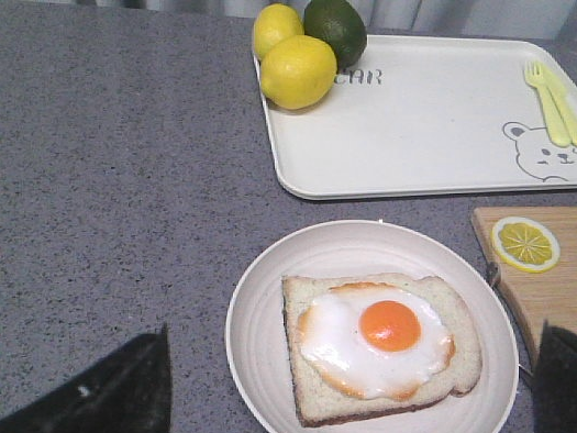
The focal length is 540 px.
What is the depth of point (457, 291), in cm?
40.8
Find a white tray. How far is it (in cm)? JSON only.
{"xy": [413, 121], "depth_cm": 57.0}
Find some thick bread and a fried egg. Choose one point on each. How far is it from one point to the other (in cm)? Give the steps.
Thick bread: at (321, 406), depth ≈ 33.3 cm
Fried egg: at (375, 340), depth ≈ 36.0 cm
Gap in the image plane ≈ 5.0 cm
Depth gap = 36.0 - 33.3 = 2.7 cm
Straight-line distance = √(gap in the image plane² + depth gap²) = √(5.0² + 2.7²) = 5.7 cm
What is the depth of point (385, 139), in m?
0.543
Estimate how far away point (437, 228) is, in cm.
47.5
